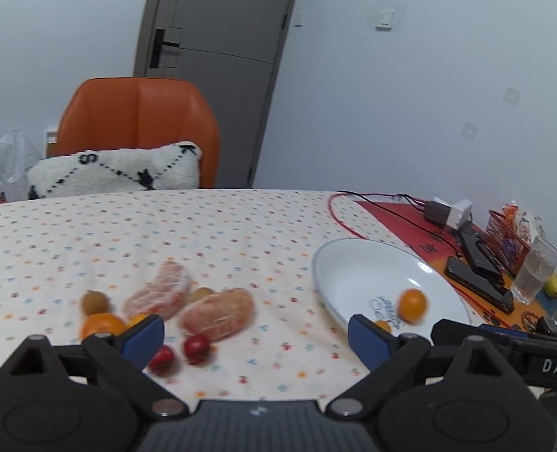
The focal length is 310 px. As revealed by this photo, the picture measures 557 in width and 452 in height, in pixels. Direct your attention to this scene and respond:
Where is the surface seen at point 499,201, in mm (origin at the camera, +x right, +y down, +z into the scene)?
(679, -86, 755)

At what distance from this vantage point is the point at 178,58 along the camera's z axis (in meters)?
1.493

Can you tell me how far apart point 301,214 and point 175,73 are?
1.474 metres

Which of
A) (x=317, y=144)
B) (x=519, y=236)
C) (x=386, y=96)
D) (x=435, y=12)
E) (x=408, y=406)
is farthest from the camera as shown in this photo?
(x=317, y=144)

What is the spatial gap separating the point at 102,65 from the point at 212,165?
113.5cm

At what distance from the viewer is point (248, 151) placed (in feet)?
6.698

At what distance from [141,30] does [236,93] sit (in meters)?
0.722

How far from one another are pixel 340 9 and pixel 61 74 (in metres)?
1.518

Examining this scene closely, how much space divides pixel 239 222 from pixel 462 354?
0.390 metres

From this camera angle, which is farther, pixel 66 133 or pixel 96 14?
pixel 96 14

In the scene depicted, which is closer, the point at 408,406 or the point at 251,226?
the point at 408,406

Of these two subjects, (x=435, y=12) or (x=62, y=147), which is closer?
(x=62, y=147)

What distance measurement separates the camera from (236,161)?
2.040m

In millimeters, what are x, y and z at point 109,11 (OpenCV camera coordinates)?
(-879, -1190, 1153)

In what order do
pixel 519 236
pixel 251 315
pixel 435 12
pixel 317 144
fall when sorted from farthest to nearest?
pixel 317 144, pixel 435 12, pixel 519 236, pixel 251 315

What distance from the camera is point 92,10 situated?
110.1cm

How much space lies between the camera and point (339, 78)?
52.55 inches

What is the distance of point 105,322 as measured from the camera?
0.193 m

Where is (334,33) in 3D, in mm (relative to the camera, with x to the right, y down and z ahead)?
(301, -992, 1321)

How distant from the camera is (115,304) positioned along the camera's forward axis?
25.2 cm

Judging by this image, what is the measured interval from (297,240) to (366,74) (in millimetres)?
1081

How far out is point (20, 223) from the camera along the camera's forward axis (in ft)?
1.009

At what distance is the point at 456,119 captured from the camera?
0.858 metres
